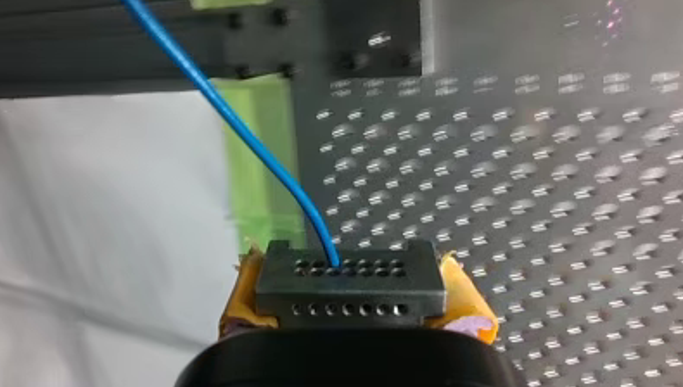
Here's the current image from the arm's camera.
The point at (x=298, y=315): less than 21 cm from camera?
yes

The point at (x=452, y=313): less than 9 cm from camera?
no

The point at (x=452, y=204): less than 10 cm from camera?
no

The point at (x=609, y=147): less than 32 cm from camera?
yes

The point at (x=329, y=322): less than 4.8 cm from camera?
no

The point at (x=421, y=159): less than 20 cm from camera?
no

